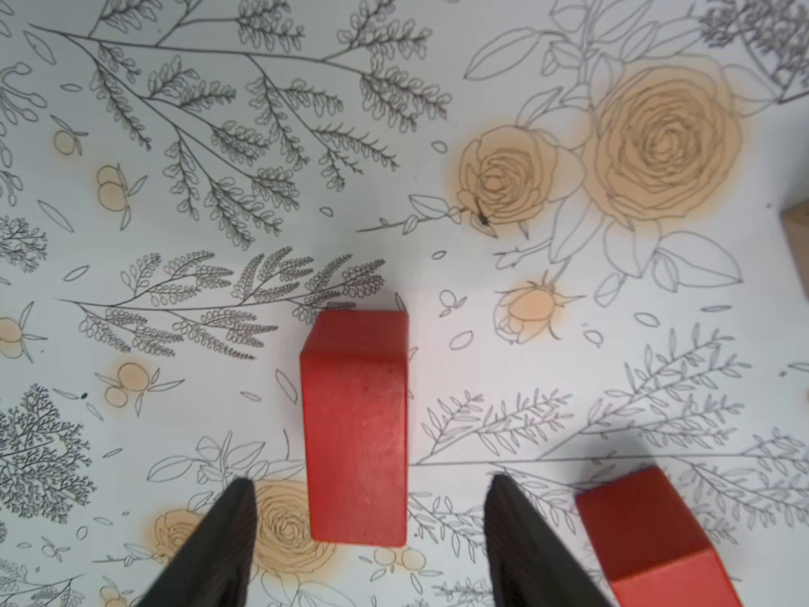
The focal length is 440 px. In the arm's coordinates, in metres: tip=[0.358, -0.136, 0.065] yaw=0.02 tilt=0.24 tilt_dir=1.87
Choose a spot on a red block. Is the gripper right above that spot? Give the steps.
Red block: at (354, 435)
Where the gripper would land: (370, 428)
Error right in the image ~ -0.004 m
Error up in the image ~ -0.002 m
Image right, in the arm's axes = (cos(yaw), sin(yaw)) = (cos(0.02), sin(0.02)) = (1.000, 0.020)
Image up, in the arm's axes = (-sin(yaw), cos(yaw)) = (-0.020, 1.000)
Move = error right * image right + error up * image up = -0.004 * (1.000, 0.020) + (-0.002) * (-0.020, 1.000) = (-0.004, -0.002) m
Target = tip + move = (0.358, -0.136) + (-0.004, -0.002) = (0.354, -0.138) m
Length of the move = sqrt((-0.004)**2 + (-0.002)**2) = 0.004 m
Lined up (within 0.02 m)? 0.004 < 0.02, so yes
